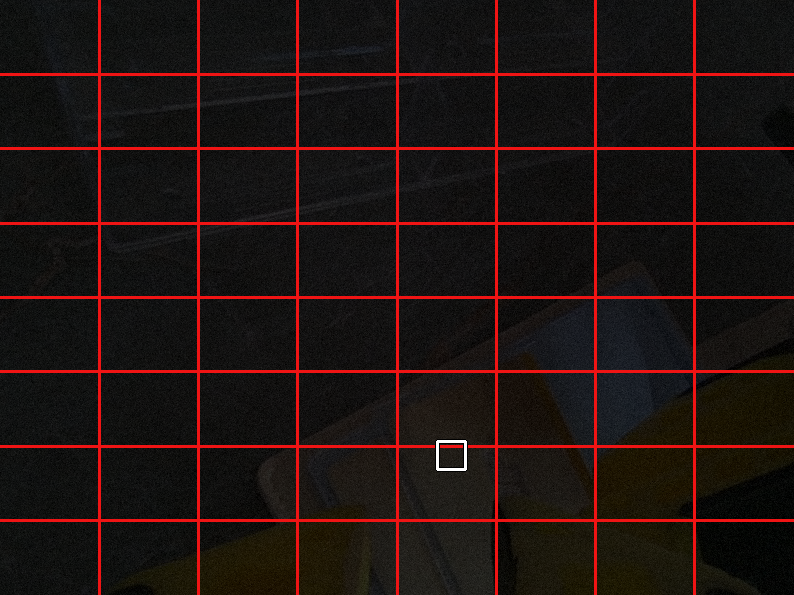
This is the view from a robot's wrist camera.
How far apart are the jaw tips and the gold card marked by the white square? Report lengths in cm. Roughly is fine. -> 7
